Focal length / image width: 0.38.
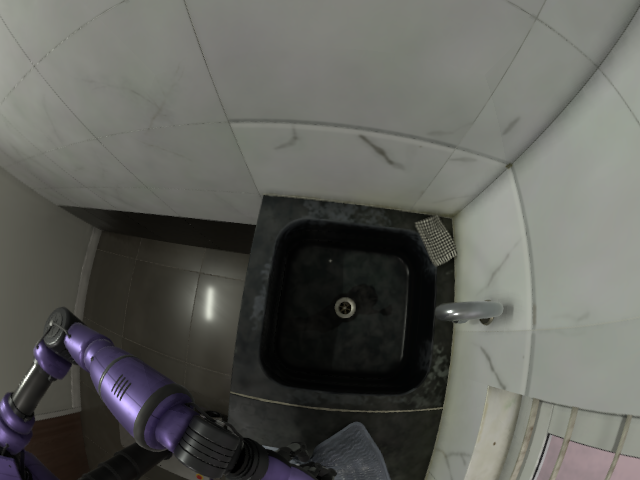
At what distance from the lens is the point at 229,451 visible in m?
0.241

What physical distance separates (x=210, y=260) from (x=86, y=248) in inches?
48.96

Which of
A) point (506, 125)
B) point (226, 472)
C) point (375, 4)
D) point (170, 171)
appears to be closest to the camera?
point (375, 4)

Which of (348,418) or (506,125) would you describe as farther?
(348,418)

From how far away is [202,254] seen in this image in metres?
1.487

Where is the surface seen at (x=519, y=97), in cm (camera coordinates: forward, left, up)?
(24.7, -31.5, 22.5)

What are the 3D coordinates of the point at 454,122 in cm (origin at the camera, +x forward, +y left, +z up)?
(34.4, -23.3, 20.3)

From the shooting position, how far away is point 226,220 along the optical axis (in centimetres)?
95.2

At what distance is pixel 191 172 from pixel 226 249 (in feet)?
2.955

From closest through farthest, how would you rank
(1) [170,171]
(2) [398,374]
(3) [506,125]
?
1. (3) [506,125]
2. (1) [170,171]
3. (2) [398,374]

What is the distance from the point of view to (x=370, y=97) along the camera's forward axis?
33.6 centimetres

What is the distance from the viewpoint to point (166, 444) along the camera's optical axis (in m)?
0.217

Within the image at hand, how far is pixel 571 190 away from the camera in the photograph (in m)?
0.232

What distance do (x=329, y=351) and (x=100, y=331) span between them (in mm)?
1877

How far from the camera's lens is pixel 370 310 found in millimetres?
776

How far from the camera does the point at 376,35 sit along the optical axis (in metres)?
0.230

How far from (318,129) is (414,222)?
40.6 cm

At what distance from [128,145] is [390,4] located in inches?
26.30

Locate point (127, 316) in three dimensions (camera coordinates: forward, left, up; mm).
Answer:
(1329, 1402, -557)

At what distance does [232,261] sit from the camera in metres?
1.473

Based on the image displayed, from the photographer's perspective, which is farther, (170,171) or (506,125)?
(170,171)

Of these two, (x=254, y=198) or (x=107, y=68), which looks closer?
(x=107, y=68)

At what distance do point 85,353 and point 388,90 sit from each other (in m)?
0.730
